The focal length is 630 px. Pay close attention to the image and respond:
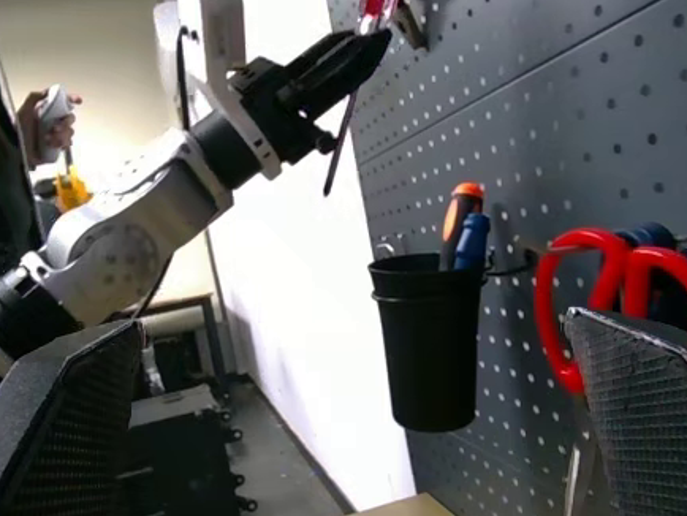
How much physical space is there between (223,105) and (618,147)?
0.718 ft

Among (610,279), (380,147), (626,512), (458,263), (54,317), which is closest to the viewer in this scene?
(626,512)

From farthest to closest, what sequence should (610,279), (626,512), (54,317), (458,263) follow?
1. (458,263)
2. (54,317)
3. (610,279)
4. (626,512)

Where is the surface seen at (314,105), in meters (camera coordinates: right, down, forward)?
(-0.019, -0.092, 0.383)

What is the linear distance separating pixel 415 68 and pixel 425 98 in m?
0.028

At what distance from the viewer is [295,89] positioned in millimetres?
375

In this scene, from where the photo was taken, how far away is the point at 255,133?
1.210 ft

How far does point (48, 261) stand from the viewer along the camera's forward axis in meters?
0.354

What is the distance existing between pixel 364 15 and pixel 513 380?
291 millimetres

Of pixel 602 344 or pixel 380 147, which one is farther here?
pixel 380 147

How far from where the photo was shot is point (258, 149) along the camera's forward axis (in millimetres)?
370

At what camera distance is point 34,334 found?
341 millimetres

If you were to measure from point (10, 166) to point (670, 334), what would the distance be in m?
0.890

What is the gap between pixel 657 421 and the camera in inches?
3.26

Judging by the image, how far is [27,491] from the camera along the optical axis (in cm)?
6.0

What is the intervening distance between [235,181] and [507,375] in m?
0.268

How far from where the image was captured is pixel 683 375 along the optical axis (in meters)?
0.078

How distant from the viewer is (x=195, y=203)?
1.238 ft

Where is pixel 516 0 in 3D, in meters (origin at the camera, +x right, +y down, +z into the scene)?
(0.108, -0.161, 0.409)

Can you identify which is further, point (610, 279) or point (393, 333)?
point (393, 333)

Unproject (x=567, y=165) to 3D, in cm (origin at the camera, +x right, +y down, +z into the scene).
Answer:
(13.4, -5.5, 39.0)

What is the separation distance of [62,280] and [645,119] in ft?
1.053

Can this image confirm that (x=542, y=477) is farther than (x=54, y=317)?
Yes
